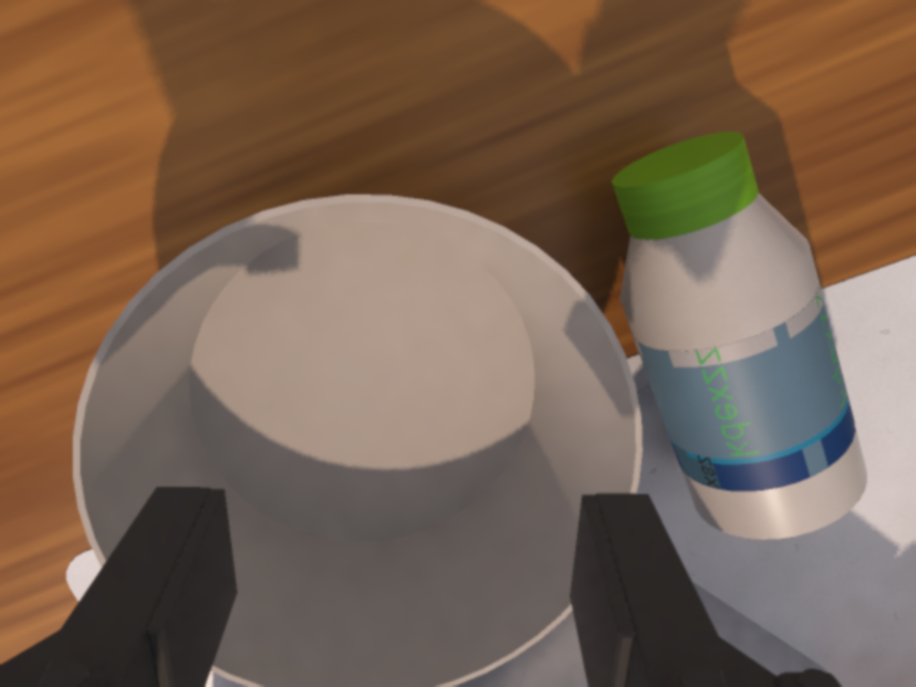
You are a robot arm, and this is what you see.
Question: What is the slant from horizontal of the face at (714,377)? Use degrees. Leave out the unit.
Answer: 34

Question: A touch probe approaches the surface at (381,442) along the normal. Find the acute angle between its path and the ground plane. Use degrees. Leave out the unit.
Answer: 90

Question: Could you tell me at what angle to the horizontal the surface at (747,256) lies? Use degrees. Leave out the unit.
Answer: 27

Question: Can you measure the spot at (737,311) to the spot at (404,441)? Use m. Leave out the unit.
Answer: 0.092

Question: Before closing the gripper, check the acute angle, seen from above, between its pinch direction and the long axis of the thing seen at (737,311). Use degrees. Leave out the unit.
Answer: 65

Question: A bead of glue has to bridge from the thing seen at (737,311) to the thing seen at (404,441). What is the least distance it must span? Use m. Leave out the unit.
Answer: 0.015

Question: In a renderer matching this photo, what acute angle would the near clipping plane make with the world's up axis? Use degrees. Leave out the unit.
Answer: 70

